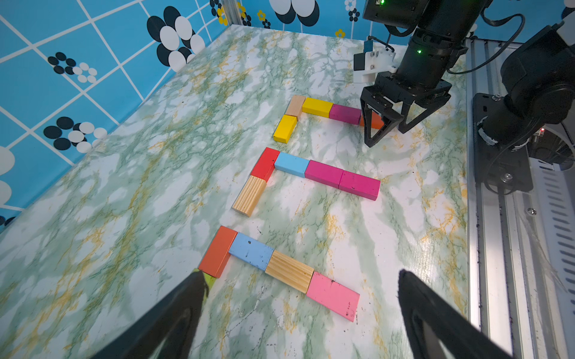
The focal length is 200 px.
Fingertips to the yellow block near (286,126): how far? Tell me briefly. Something like 0.333 metres.
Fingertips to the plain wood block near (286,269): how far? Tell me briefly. Something like 0.188 metres.
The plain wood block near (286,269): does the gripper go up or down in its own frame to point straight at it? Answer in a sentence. The gripper should go down.
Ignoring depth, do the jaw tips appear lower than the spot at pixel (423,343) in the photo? No.
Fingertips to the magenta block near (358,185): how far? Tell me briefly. Something like 0.246 metres.
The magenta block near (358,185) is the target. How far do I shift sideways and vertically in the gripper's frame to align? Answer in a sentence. It's 0.098 metres to the right and 0.079 metres down in the gripper's frame.
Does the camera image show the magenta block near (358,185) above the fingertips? Yes.
